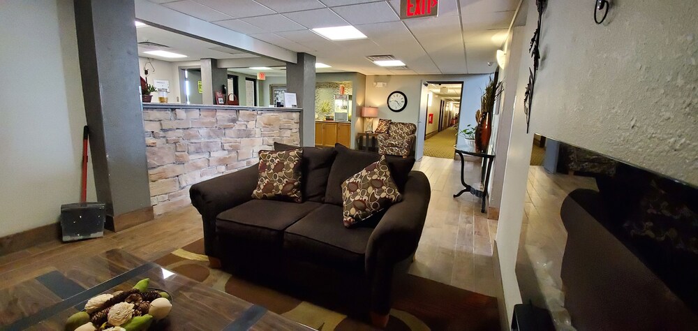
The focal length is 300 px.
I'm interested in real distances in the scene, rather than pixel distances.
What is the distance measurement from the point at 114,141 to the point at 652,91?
3.36m

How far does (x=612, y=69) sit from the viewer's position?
637 mm

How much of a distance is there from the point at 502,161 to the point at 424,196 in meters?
1.65

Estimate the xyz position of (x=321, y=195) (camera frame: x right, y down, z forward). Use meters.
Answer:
(-0.22, 0.24, 2.39)

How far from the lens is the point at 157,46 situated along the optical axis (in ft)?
17.6

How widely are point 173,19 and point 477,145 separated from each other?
12.3 feet

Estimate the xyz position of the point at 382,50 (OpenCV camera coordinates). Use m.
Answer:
(0.54, -1.82, 4.69)

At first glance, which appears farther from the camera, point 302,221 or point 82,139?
point 82,139

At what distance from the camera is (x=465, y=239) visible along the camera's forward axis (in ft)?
9.37

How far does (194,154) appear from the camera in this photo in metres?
3.50

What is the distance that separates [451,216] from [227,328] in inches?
113

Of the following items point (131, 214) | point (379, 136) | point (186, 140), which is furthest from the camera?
point (379, 136)

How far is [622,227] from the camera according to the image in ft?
1.59

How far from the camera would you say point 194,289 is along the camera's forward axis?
4.28ft

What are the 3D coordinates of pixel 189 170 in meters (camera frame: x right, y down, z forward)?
(-1.87, 0.06, 3.48)

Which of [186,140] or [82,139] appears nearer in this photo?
[82,139]

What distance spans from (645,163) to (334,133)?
304 inches

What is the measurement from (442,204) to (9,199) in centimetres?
417

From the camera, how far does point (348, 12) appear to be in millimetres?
2961

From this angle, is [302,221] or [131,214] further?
[131,214]

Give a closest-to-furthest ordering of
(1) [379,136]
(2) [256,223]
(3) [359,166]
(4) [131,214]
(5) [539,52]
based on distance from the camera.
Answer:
1. (5) [539,52]
2. (2) [256,223]
3. (3) [359,166]
4. (4) [131,214]
5. (1) [379,136]

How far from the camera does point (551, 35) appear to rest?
122 centimetres

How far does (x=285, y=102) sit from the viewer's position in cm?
504
